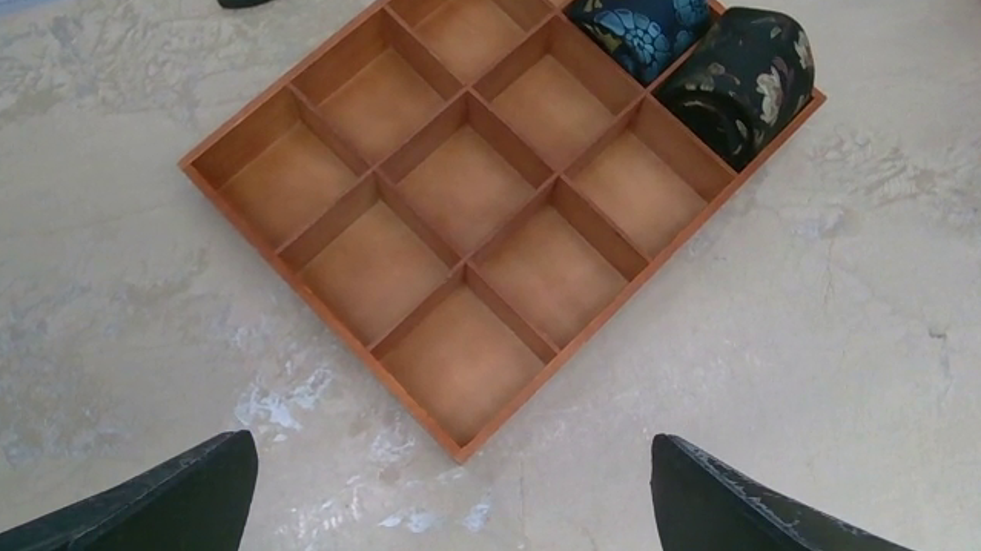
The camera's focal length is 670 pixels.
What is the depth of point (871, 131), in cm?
49.6
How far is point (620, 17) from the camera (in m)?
0.423
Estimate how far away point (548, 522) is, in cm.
43.0
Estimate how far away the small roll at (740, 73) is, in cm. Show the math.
Real size ≈ 7.5 cm
Opposite edges: (703, 38), (789, 119)
Size in the image = √((789 − 703)² + (119 − 38)²) = 118 px
Depth = focal length × real size ÷ size in the image = 670 × 7.5 ÷ 118 = 42.6 cm
